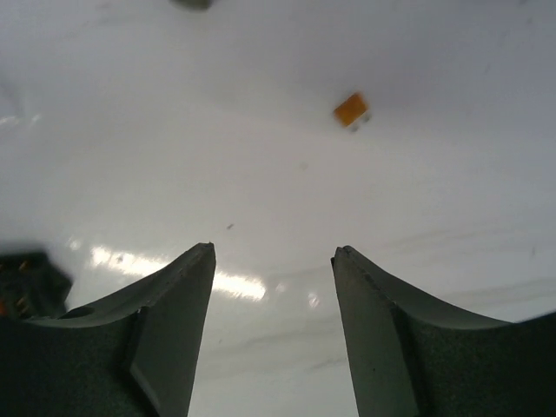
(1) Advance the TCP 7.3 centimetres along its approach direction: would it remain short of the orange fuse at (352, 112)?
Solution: yes
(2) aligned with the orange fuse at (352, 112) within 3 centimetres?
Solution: no
